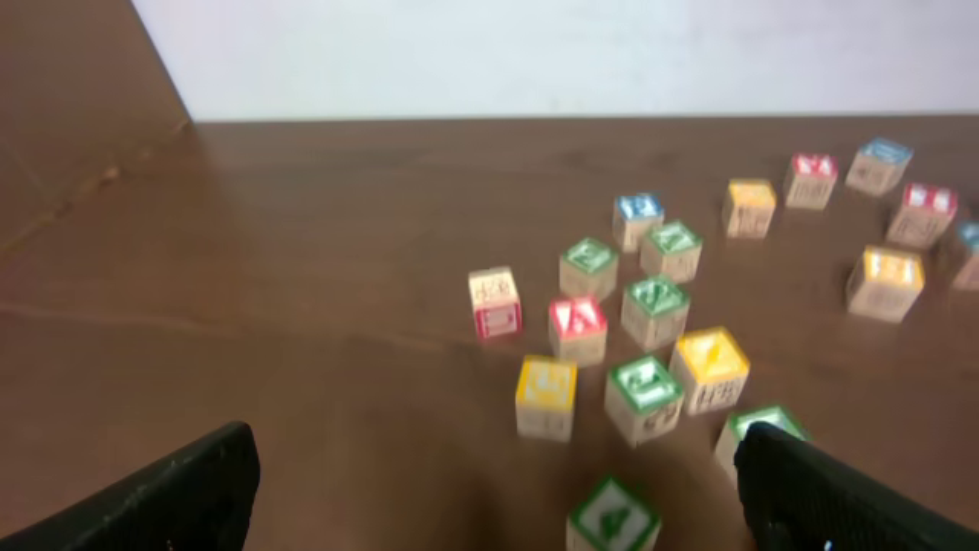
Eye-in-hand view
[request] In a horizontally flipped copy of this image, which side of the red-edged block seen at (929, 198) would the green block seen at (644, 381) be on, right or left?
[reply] Right
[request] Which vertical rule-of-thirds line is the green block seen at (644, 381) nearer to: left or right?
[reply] Right
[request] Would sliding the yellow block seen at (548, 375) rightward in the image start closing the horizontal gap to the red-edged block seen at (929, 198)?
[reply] Yes
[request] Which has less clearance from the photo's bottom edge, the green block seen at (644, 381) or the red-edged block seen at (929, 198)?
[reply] The green block
